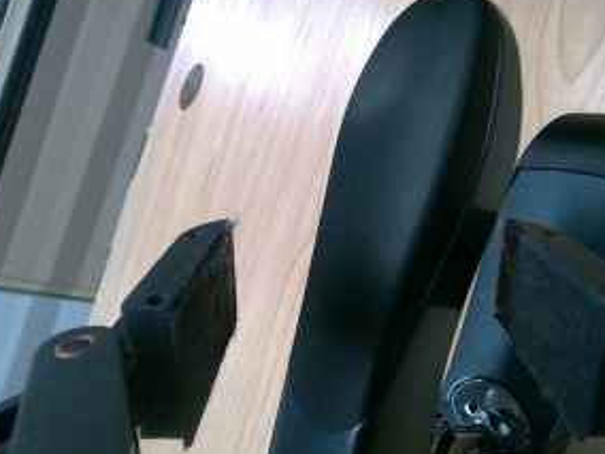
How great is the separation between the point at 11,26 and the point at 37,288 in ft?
2.31

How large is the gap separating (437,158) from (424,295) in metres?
0.03

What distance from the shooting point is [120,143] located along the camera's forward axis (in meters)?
1.49

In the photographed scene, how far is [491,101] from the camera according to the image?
82mm

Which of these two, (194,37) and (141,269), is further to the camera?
(194,37)

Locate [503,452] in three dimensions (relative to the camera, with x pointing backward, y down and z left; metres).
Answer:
(-0.142, 0.071, -0.063)

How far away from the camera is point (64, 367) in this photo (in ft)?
0.21

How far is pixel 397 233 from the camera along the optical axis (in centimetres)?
8.7

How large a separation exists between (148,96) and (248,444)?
144.6 centimetres

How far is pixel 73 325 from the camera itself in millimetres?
1406

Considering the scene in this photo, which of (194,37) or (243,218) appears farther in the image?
(194,37)

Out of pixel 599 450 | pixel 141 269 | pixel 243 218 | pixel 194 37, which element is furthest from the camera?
pixel 194 37

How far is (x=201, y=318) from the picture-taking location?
8.4cm

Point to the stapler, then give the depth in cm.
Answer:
(401, 214), 8.7 cm

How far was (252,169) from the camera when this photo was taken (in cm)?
33.7

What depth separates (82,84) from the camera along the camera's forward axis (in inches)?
54.59

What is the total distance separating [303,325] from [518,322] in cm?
4.6

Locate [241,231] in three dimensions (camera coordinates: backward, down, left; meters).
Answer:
(-0.329, 0.003, 0.042)
